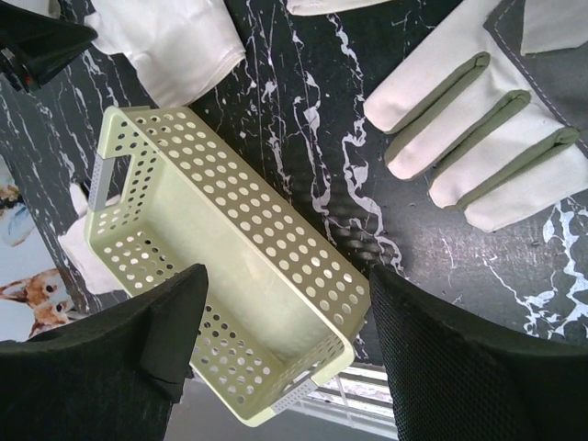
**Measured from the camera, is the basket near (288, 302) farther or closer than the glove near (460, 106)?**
farther

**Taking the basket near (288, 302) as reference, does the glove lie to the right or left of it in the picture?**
right

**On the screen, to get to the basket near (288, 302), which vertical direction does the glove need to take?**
down

